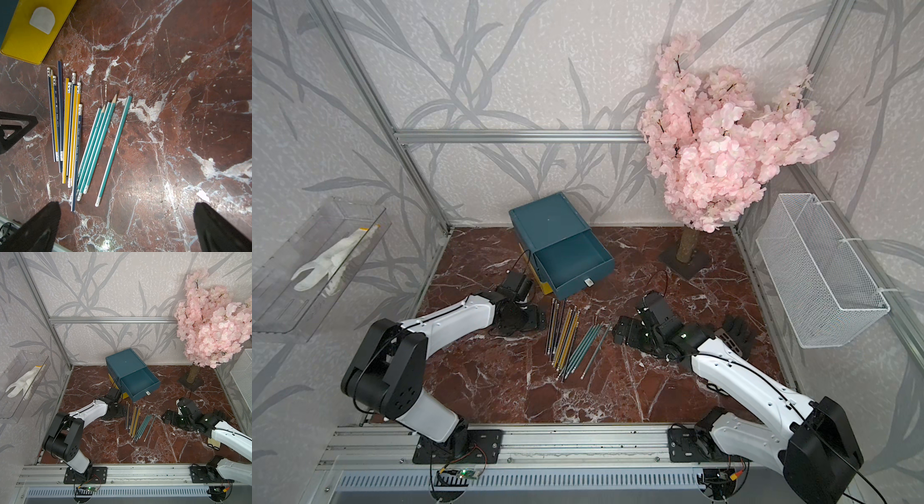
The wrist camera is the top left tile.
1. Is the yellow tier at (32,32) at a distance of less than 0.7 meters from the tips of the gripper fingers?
Yes
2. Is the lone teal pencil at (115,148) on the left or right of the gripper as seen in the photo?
Left
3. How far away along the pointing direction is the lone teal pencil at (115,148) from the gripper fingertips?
Approximately 127 millimeters
